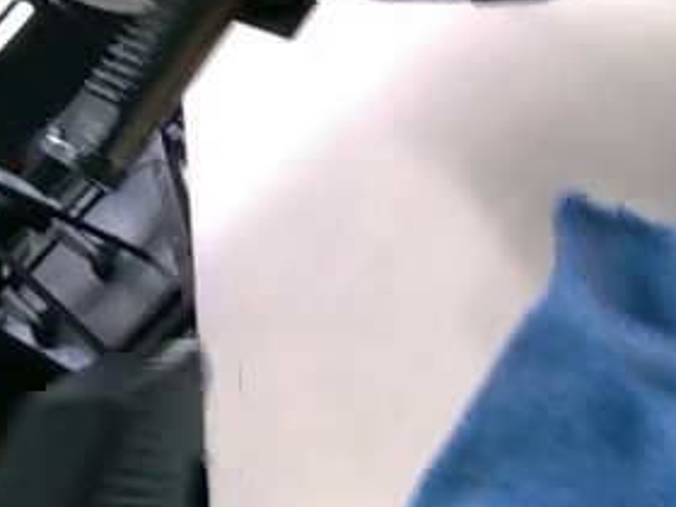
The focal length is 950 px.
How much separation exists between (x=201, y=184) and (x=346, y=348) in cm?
16.1

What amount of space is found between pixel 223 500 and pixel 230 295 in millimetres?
85

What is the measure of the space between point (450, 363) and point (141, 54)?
0.106 metres

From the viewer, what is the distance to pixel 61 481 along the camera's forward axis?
0.071 m

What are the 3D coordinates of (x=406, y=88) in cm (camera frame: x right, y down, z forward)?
(2.3, -5.6, 32.3)

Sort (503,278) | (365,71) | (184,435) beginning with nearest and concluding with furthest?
(184,435) < (503,278) < (365,71)

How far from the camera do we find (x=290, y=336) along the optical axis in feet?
0.947

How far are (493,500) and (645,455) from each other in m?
0.027

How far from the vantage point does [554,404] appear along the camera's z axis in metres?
0.161

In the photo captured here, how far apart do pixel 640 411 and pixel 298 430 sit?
0.126 metres

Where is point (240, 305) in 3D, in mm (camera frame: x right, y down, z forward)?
(-33, 18, 322)

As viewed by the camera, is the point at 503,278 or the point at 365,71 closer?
the point at 503,278

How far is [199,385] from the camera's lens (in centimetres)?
10.6

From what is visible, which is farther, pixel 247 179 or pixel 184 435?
pixel 247 179

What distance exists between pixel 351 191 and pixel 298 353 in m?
0.060

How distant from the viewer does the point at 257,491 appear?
257 mm

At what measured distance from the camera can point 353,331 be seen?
10.50 inches

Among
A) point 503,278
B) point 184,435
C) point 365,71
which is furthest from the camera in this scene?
point 365,71

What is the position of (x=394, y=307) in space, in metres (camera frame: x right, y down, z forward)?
(0.015, 0.015, 0.258)

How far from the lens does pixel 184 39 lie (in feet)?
0.552

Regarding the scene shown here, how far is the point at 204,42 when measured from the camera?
170mm

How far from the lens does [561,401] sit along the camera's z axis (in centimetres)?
16.0
